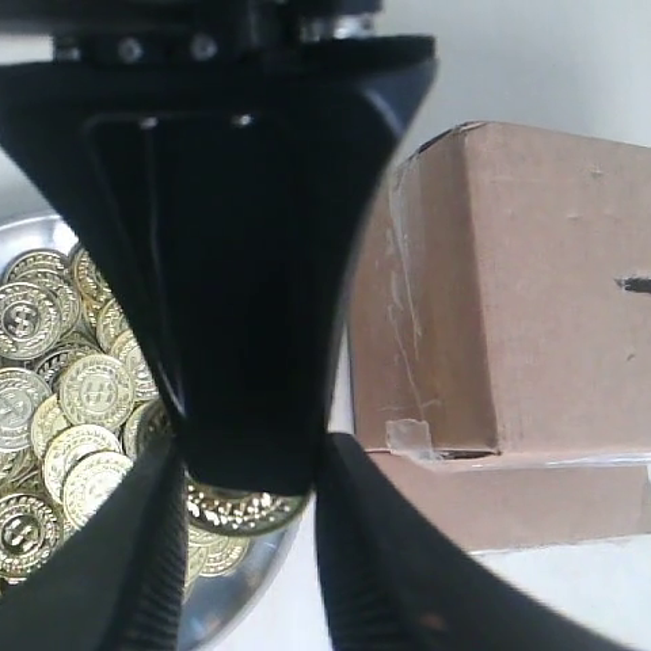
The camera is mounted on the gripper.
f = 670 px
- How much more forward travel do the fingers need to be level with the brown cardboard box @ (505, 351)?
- 134 millimeters
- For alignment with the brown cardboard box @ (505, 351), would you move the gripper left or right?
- Right
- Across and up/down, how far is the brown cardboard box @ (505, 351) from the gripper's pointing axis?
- 102 millimeters to the right and 36 millimeters down
